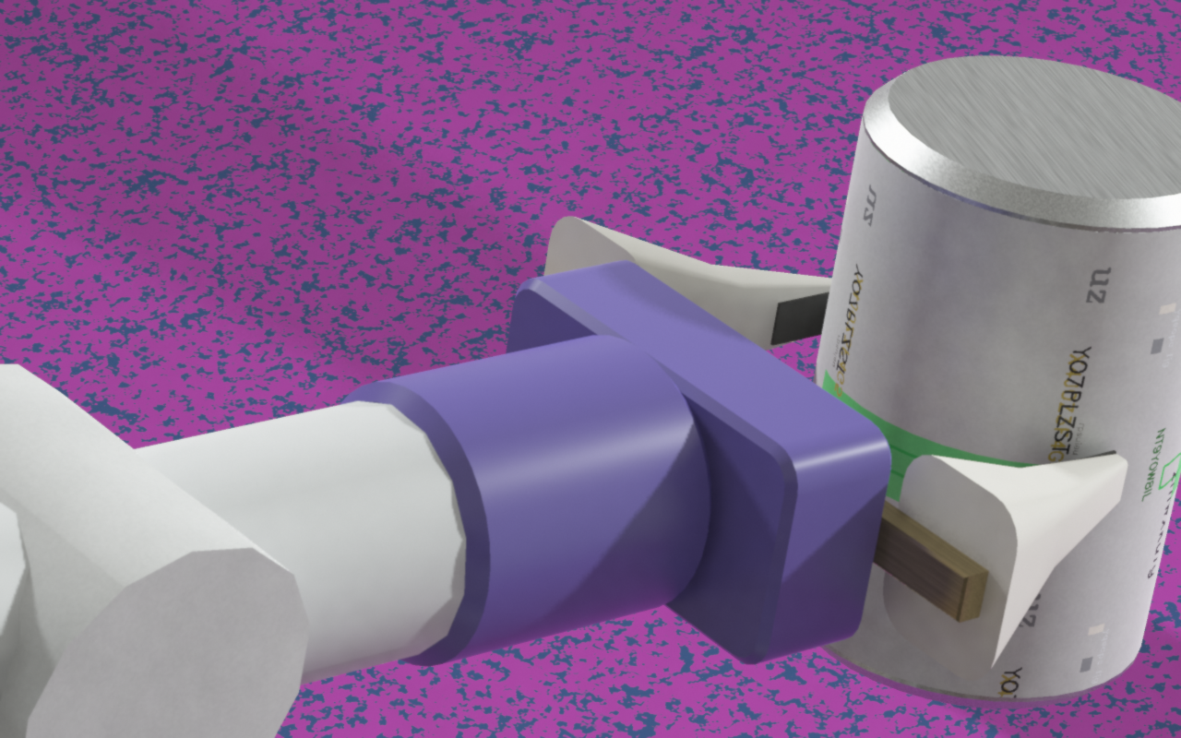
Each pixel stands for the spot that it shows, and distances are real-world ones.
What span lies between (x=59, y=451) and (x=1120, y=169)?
22.1cm

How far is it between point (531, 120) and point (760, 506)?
6.944ft

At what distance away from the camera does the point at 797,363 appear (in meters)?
2.72

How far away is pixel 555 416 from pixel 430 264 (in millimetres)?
1993

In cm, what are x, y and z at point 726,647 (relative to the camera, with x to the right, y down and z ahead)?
(2.5, 5.0, 82.3)

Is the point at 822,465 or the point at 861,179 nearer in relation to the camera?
the point at 822,465

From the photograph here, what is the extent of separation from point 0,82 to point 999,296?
2150 mm

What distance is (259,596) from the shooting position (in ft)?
2.44

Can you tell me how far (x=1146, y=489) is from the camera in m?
0.88

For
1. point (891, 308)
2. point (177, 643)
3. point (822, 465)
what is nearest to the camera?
point (177, 643)

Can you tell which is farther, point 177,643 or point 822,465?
point 822,465

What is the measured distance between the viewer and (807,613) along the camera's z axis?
819mm

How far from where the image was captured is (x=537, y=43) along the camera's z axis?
2.99 metres

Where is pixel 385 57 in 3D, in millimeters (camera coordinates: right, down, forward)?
(-134, -203, 2971)

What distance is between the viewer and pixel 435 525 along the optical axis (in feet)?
2.56

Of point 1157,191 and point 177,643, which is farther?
point 1157,191

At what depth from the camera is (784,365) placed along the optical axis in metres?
0.83

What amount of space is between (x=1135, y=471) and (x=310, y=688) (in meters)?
1.64

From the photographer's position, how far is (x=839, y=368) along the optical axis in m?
0.88

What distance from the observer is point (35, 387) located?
0.77 metres

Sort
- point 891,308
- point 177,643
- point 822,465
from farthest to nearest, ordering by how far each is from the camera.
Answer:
point 891,308 > point 822,465 > point 177,643

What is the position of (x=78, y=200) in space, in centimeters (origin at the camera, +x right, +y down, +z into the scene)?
(-31.8, -10.5, 283.7)

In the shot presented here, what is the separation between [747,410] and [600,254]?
0.08 m
